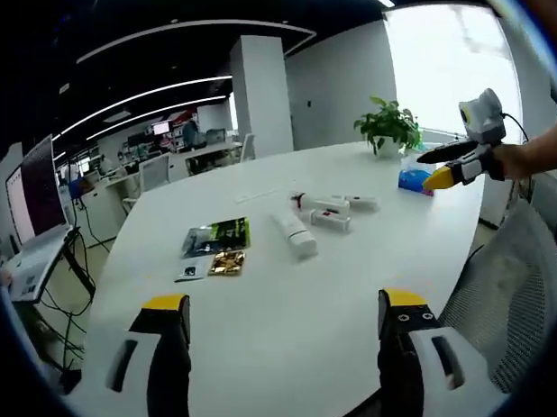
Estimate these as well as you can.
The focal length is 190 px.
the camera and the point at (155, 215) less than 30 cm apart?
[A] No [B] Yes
[A] No

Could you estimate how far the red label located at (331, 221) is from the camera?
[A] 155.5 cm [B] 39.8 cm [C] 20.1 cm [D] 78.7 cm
[B] 39.8 cm

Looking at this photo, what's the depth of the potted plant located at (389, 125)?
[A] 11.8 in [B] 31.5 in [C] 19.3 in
[B] 31.5 in

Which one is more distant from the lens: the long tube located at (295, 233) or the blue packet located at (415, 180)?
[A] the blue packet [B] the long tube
[A] the blue packet

